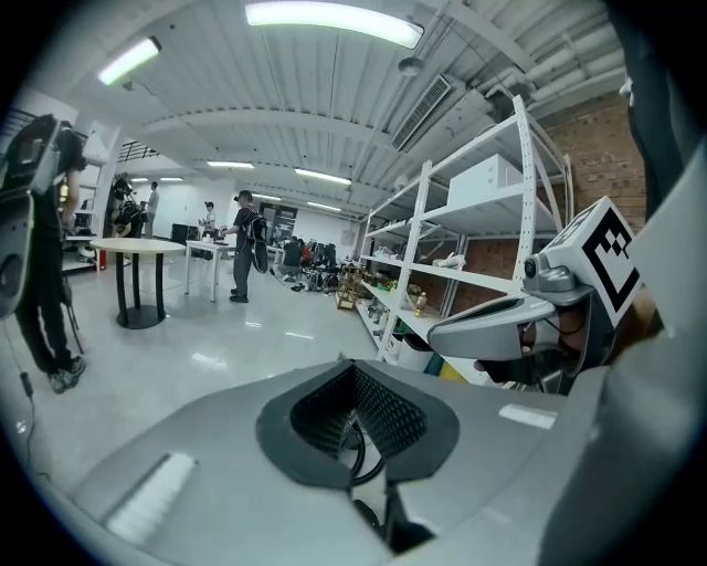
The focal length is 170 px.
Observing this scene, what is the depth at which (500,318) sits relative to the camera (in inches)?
3.68

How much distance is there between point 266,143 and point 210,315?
10.643ft

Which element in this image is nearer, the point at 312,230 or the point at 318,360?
the point at 318,360

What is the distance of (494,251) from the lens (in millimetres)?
1173

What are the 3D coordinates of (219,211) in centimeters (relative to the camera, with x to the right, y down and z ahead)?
(-406.0, -208.1, 403.0)

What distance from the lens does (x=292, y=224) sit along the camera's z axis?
16.692 ft

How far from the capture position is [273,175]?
3936 mm

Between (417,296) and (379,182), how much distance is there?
3209 mm

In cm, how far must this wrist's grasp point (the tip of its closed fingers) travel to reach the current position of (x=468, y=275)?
84.0

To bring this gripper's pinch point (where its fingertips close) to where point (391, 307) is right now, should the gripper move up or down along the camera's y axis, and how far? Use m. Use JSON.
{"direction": "down", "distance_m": 0.203}

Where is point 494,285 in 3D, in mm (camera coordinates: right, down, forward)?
(587, 22, 577)

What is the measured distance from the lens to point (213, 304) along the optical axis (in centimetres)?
177.8

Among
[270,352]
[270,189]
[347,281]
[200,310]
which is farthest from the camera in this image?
[270,189]

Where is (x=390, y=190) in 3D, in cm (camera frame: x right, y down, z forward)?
(97.2, -237.9, 405.2)

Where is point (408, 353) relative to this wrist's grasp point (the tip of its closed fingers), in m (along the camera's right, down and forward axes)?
(0.374, 0.458, 0.977)

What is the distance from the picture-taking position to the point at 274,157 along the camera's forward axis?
3.077m

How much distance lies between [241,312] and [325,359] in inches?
49.93

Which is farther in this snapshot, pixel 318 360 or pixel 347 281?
pixel 347 281

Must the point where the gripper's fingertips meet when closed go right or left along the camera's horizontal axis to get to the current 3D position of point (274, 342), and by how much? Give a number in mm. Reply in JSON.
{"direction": "left", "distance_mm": 777}

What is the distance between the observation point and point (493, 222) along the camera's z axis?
90.6 centimetres

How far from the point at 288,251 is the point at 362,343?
3062 mm

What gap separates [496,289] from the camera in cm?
56.6

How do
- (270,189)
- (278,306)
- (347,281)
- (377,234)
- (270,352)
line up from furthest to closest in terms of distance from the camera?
(270,189)
(347,281)
(377,234)
(278,306)
(270,352)

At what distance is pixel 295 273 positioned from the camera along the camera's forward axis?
13.720 feet

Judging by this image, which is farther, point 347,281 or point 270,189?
point 270,189

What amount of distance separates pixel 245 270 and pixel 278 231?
277.6cm

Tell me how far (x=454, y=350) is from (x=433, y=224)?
1.612m
